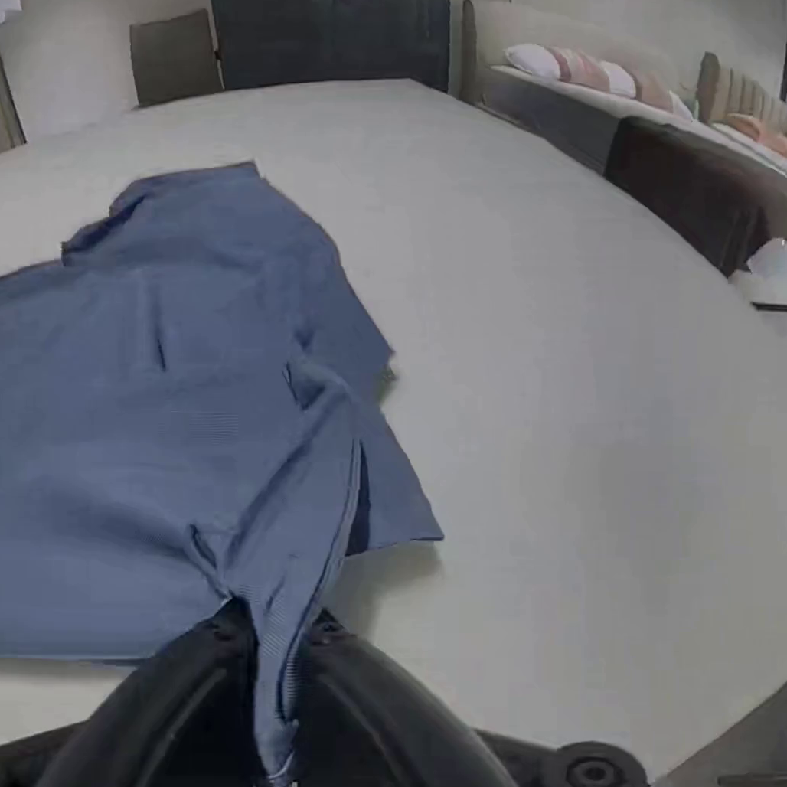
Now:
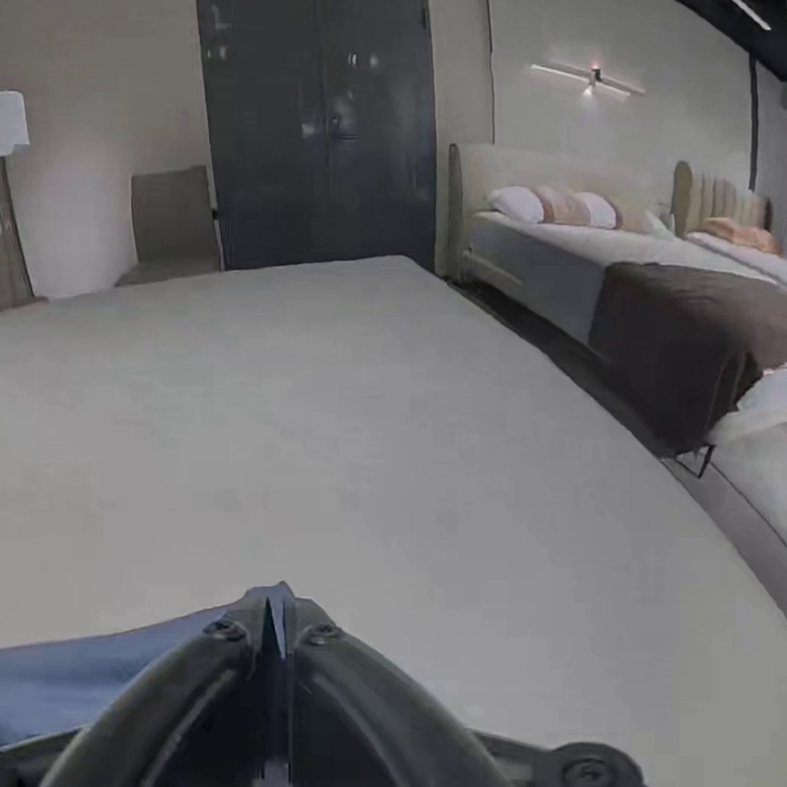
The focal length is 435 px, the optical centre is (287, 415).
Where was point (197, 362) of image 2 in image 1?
[202, 139]
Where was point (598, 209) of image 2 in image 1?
[617, 77]
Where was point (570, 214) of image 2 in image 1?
[588, 77]
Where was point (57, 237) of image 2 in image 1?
[55, 101]
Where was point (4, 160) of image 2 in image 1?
out of view
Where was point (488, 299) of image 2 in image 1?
hidden
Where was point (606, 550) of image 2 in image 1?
[610, 250]
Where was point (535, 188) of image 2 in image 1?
[552, 49]
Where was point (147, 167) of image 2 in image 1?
[146, 17]
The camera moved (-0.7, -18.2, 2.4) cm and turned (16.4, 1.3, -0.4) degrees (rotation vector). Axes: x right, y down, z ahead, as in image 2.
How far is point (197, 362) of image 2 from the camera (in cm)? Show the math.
Same point in image 1: (202, 139)
Lens distortion: too large to triangulate
Estimated depth ≈ 71.1 cm
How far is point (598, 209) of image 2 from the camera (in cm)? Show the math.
Same point in image 1: (617, 77)
Lens distortion: too large to triangulate
Estimated depth ≈ 209.4 cm
